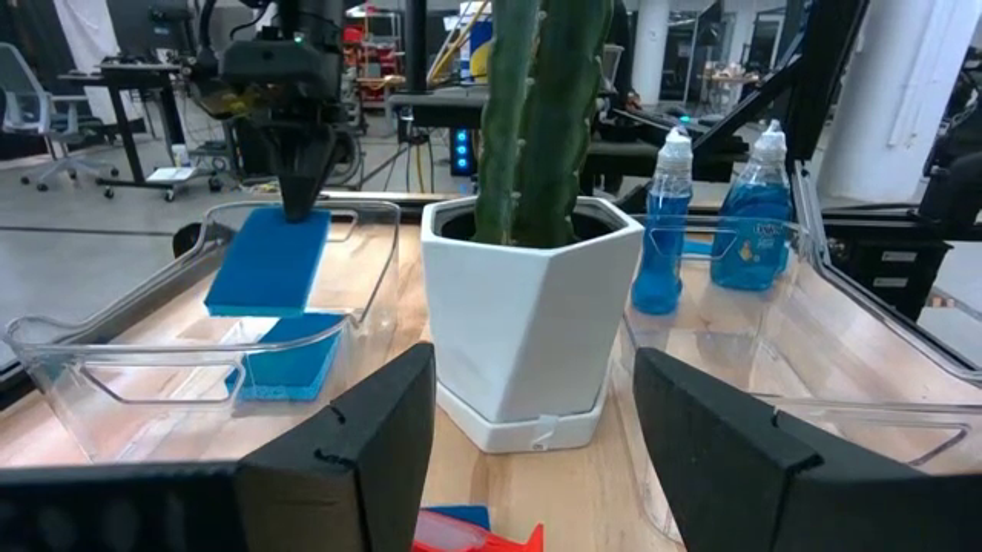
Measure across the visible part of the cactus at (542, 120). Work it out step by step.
True size ≈ 5.7 cm
Edge pixels: (482, 114), (587, 126)
Apparent size = √((587 - 482)² + (126 - 114)²) = 106 px
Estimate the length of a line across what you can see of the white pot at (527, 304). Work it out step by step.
True size ≈ 11.7 cm
Edge pixels: (431, 325), (617, 325)
Apparent size = 617 - 431 = 186 px
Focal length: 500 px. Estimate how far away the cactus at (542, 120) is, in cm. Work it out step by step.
Distance = focal length × true size / apparent size = 500 × 5.7 / 106 = 26.9 cm
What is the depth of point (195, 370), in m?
0.372
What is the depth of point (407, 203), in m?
0.736
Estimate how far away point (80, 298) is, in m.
1.955
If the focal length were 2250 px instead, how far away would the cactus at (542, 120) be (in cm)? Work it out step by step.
Distance = focal length × true size / apparent size = 2250 × 5.7 / 106 = 121.0 cm
